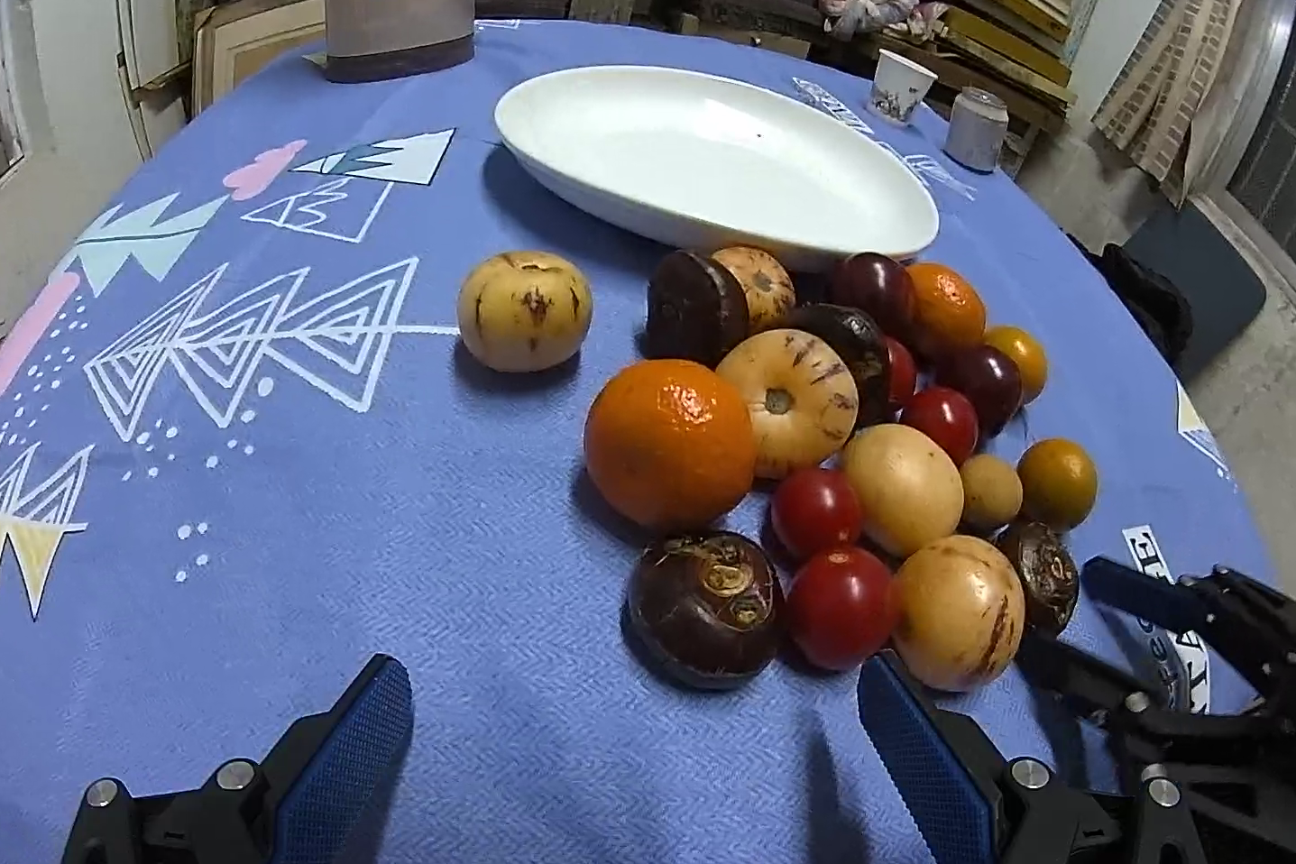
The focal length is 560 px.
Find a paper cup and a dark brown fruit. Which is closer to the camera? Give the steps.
Paper cup: pixel (902, 83), depth ≈ 43.4 cm
Dark brown fruit: pixel (706, 601), depth ≈ 12.4 cm
Comparison: 12.4 < 43.4
Closer to the camera: dark brown fruit
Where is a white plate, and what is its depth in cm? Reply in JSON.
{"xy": [676, 157], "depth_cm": 28.7}
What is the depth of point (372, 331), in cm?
18.4
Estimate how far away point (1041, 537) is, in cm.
15.4
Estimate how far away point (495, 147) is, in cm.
28.1
